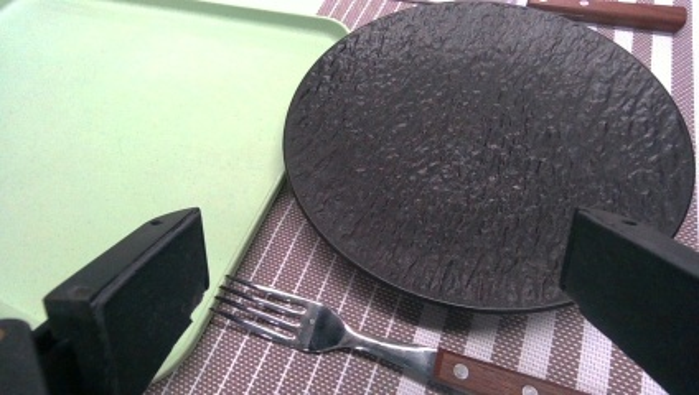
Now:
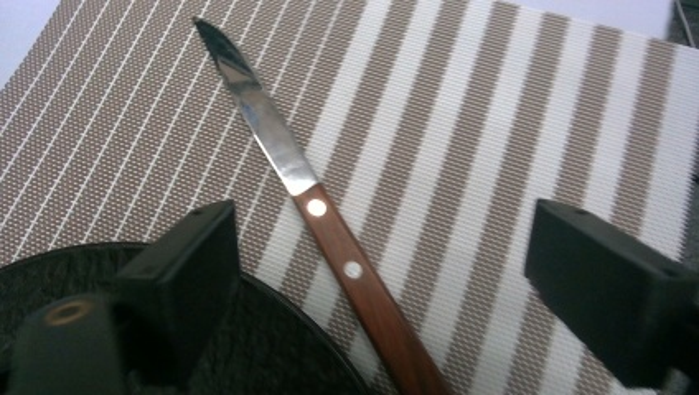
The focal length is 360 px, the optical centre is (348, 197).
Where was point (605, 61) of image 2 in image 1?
out of view
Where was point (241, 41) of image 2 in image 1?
out of view
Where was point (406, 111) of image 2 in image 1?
out of view
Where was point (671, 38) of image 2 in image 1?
out of view
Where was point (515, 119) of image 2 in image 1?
out of view
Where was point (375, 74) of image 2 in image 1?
out of view
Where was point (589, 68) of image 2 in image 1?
out of view
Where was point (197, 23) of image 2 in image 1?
out of view
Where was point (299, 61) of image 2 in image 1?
out of view
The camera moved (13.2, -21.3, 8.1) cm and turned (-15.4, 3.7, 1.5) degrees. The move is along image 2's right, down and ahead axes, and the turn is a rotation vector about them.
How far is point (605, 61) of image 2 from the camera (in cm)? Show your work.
Match in image 1: out of view, so can't triangulate
Estimated depth: about 15.4 cm
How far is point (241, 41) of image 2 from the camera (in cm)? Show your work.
Match in image 1: out of view, so can't triangulate
Estimated depth: about 16.9 cm
